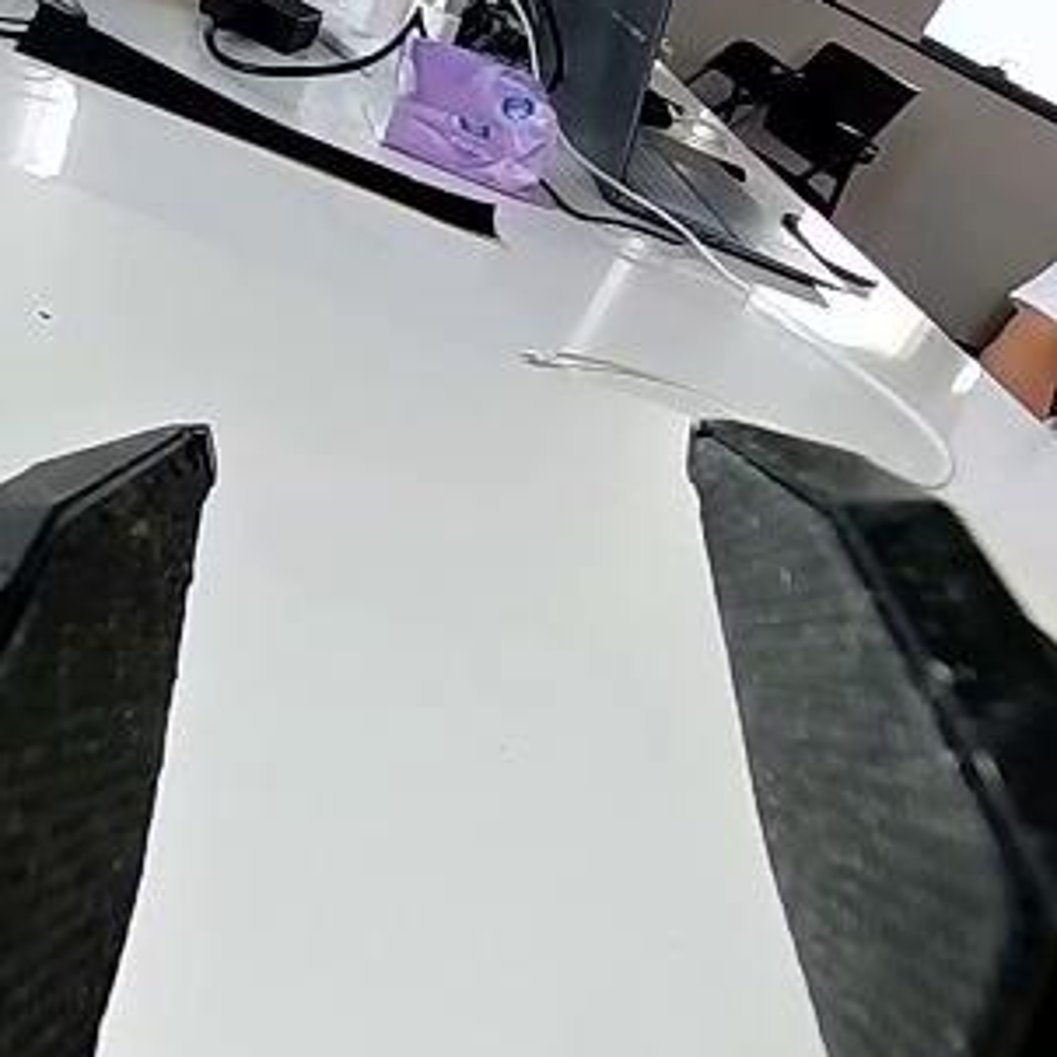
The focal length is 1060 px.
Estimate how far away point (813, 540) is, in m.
0.073
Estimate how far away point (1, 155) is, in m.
0.450
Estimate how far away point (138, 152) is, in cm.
51.9
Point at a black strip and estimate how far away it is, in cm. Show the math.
Pixel: (64, 43)
Edges: (31, 28), (490, 219)
Size in pixels = sqrt((490 - 31)^2 + (219 - 28)^2) = 497 px
Actual size: about 28.2 cm
Depth = focal length * actual size / size in pixels = 1060 * 28.2 / 497 = 60.1 cm
